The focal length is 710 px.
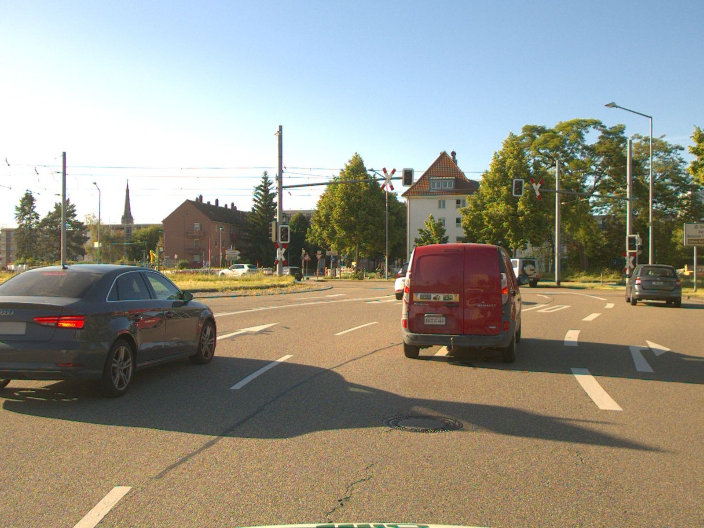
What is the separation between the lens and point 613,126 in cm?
6189

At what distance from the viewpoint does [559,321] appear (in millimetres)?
17748

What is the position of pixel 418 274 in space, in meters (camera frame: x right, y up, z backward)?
(0.98, -0.15, -10.52)

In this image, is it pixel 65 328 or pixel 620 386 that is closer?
pixel 65 328

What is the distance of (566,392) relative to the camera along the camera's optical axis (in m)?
8.54

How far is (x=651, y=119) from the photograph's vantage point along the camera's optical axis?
4123cm

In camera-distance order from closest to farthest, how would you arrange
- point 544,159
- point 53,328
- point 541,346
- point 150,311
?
point 53,328, point 150,311, point 541,346, point 544,159

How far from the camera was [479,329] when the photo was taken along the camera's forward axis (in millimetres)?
10287

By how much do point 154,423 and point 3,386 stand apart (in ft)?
4.80

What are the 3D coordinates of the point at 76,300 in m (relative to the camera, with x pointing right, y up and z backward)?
(-2.81, -0.35, -7.19)

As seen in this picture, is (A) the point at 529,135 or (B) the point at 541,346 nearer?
(B) the point at 541,346

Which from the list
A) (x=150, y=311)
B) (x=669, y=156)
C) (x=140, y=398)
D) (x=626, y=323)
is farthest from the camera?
(x=669, y=156)

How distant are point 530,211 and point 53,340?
2030 inches

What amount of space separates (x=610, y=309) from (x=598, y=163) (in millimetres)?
40954

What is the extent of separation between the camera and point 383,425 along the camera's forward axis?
6759 millimetres

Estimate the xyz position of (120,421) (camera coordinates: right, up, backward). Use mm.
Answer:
(-2193, -1426, -6692)

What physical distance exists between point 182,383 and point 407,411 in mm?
3040

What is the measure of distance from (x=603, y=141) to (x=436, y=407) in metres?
56.9

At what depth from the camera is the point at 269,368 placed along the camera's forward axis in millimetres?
9962

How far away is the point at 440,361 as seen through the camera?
431 inches

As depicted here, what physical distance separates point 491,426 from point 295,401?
2185 millimetres

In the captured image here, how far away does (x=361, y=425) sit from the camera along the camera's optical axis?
681 cm

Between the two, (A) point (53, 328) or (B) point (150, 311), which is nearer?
(A) point (53, 328)
